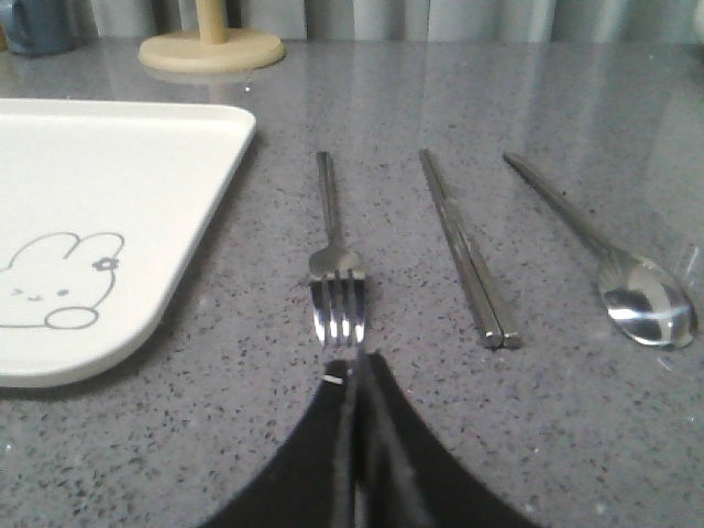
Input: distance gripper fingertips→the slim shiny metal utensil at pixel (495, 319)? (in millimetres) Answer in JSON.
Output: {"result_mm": 114}
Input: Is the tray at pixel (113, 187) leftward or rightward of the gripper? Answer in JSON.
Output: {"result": "left"}
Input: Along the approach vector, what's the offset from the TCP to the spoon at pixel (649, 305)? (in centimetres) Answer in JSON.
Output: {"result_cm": 10.1}
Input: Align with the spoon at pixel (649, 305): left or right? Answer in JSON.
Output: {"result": "right"}
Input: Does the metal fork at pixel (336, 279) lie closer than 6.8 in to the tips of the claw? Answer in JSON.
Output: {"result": true}
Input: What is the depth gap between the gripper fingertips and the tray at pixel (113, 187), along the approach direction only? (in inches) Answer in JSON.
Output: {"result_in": 8.2}
